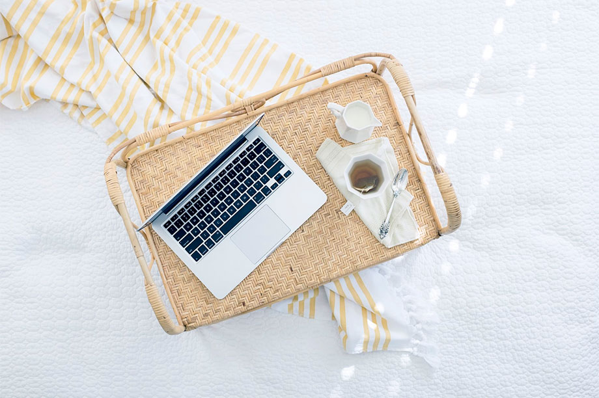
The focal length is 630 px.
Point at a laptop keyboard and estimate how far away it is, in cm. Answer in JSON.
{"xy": [227, 199], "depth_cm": 133.1}
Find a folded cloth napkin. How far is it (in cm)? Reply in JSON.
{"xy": [376, 203], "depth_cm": 132.6}
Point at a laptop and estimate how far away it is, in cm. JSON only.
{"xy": [237, 209], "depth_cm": 132.7}
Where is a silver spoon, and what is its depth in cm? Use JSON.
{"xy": [396, 191], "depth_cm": 131.0}
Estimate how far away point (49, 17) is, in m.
1.545
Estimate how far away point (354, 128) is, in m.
1.303
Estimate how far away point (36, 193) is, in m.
1.562
